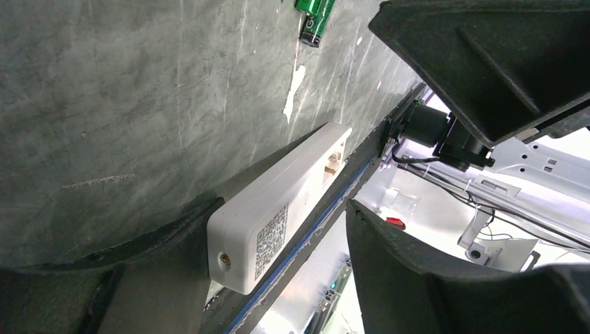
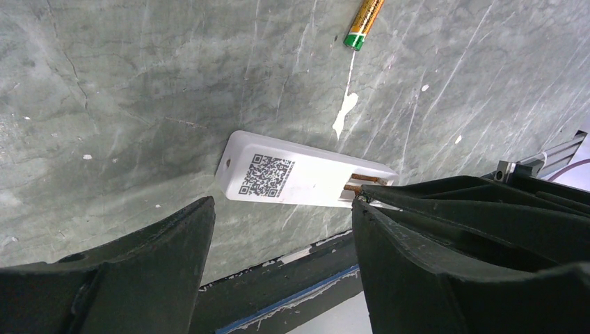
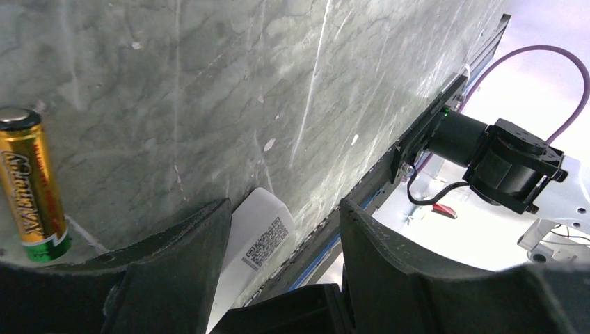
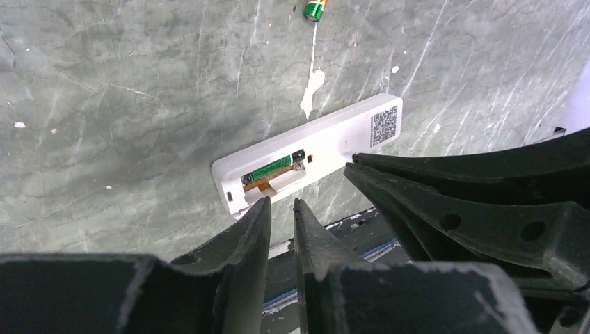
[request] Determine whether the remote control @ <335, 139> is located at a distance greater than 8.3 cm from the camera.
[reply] Yes.
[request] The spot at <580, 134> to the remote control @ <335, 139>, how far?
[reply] 12.1 cm.
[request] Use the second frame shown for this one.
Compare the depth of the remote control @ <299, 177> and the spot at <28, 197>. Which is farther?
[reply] The remote control @ <299, 177>.
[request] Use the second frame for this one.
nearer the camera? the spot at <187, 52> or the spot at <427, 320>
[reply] The spot at <427, 320>.
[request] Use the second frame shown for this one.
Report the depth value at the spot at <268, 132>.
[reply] 18.2 cm.
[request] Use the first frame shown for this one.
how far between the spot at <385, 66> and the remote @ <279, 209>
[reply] 22.6 cm.
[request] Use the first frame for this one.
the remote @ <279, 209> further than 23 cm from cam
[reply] No.
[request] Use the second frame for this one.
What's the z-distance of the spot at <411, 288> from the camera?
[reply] 7.4 cm.
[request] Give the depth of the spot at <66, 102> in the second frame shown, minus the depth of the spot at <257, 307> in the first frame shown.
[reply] -14.9 cm.
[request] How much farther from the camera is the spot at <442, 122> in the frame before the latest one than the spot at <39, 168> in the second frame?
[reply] 26.1 cm.
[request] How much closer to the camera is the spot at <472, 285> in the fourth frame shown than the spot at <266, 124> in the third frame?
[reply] 11.4 cm.
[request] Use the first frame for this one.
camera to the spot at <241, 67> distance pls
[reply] 12.2 cm.
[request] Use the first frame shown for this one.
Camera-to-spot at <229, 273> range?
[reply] 12.6 cm.
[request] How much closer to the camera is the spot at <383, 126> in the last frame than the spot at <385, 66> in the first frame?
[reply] 7.6 cm.
